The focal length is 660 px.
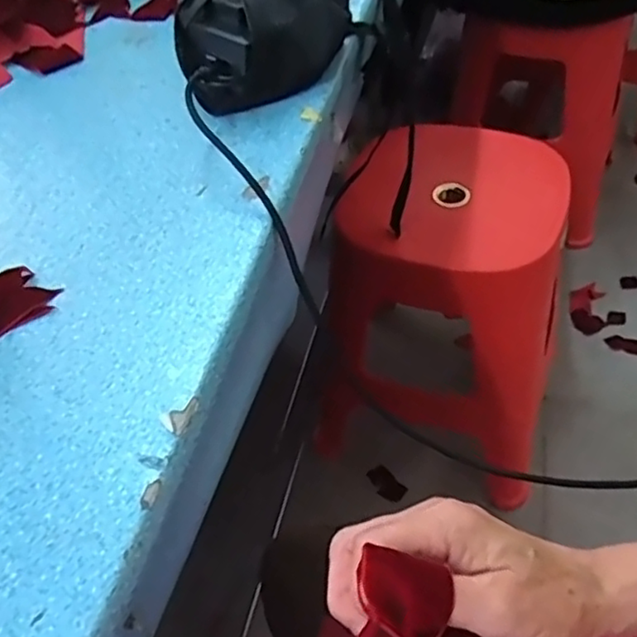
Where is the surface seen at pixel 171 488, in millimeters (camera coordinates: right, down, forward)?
(-75, 86, 334)

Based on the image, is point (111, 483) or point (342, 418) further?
point (342, 418)

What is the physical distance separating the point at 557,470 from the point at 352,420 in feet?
1.32

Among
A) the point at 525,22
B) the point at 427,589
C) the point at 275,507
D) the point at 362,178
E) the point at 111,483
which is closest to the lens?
the point at 427,589

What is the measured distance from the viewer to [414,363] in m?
1.33

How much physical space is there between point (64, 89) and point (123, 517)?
434 mm

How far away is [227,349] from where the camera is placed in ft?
1.27

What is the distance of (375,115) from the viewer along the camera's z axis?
1.47 m

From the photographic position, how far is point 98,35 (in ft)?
2.16

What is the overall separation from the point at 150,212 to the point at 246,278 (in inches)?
4.13

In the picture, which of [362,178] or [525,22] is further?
[525,22]

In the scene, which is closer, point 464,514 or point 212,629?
point 464,514

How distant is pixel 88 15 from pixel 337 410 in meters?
0.64

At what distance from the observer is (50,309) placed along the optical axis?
0.41 metres

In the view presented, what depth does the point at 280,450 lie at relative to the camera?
1.04 metres

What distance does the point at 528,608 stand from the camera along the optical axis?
0.864 feet

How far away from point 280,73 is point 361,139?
1.03 meters

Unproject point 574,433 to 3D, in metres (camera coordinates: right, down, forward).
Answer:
(0.460, 0.206, 1.183)

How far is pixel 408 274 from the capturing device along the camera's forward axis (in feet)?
2.61

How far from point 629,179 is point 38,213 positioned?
1.43 meters

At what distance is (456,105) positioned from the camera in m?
1.39

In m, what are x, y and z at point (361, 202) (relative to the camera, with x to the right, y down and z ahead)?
(0.056, -0.149, 0.843)

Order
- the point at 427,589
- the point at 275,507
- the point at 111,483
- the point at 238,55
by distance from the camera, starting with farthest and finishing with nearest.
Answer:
the point at 275,507 → the point at 238,55 → the point at 111,483 → the point at 427,589
